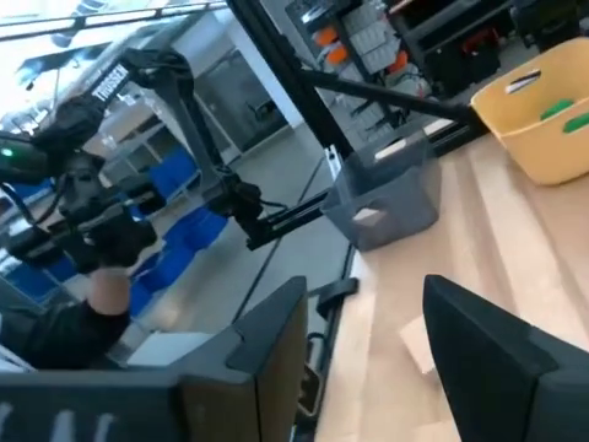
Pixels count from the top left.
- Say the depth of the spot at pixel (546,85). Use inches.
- approximately 19.5 in
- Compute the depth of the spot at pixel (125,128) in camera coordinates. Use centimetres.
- approximately 394.2 cm
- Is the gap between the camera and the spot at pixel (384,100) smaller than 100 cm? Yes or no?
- yes
